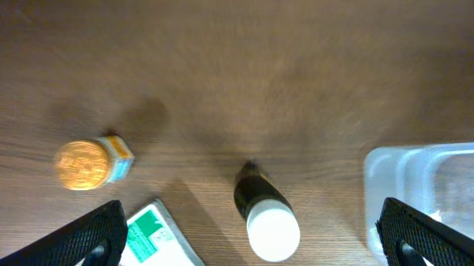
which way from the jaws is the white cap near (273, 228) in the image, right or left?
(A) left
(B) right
B

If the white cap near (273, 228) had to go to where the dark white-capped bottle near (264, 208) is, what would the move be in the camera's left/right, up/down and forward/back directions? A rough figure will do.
Left 0cm, up 1cm, forward 1cm.

